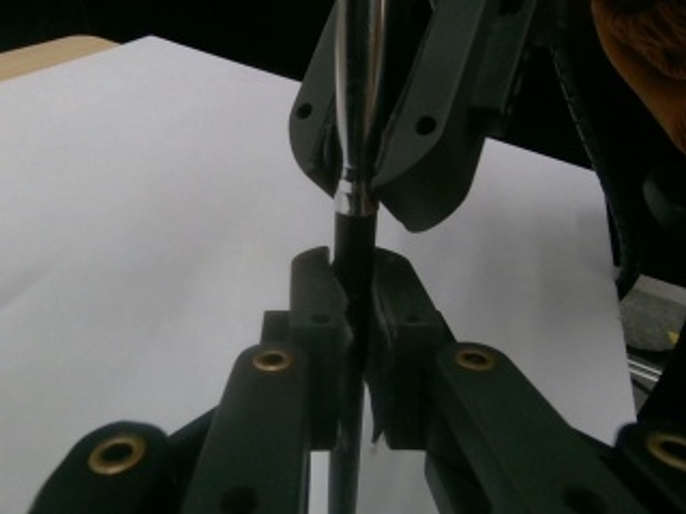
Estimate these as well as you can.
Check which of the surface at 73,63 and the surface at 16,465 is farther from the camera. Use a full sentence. Of the surface at 73,63 and the surface at 16,465, the camera is farther from the surface at 73,63.
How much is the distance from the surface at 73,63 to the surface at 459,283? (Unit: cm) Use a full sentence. Measured in 3D, the distance from the surface at 73,63 to the surface at 459,283 is 41 centimeters.
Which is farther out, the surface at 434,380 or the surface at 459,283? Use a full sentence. Of the surface at 434,380 and the surface at 459,283, the more remote from the camera is the surface at 459,283.
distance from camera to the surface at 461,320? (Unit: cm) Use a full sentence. Seen from the camera, the surface at 461,320 lies at a depth of 26 centimeters.
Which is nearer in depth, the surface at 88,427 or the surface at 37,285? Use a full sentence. Measured from the camera, the closer of the surface at 88,427 and the surface at 37,285 is the surface at 88,427.
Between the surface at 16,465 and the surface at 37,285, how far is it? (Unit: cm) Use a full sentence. Measured in 3D, the distance from the surface at 37,285 to the surface at 16,465 is 9 centimeters.
